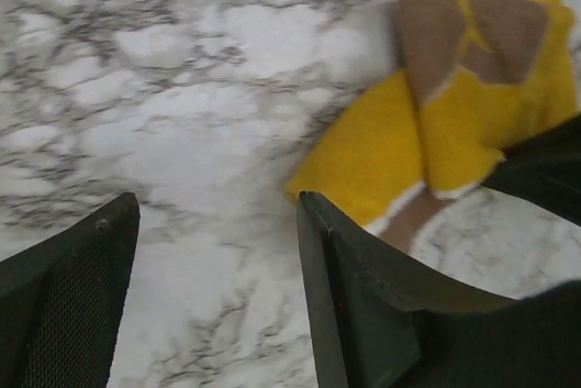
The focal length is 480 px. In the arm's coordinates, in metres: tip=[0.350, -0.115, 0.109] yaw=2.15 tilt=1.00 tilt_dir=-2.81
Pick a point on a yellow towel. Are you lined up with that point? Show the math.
Yellow towel: at (480, 92)
Spot straight below the gripper: (154, 194)
Gap right in the picture ≈ 0.175 m
Gap up in the picture ≈ 0.056 m
Picture right, in the arm's axes = (cos(yaw), sin(yaw)) = (cos(2.15), sin(2.15)) = (-0.547, 0.837)
Picture up, in the arm's axes = (-sin(yaw), cos(yaw)) = (-0.837, -0.547)
Move = gap right * picture right + gap up * picture up = 0.175 * (-0.547, 0.837) + 0.056 * (-0.837, -0.547) = (-0.143, 0.116) m
Goal = tip + move = (0.350, -0.115) + (-0.143, 0.116) = (0.207, 0.001) m
Length of the move = sqrt((-0.143)^2 + 0.116^2) = 0.184 m
Lined up (within 0.02 m)? 0.184 >= 0.02, so no
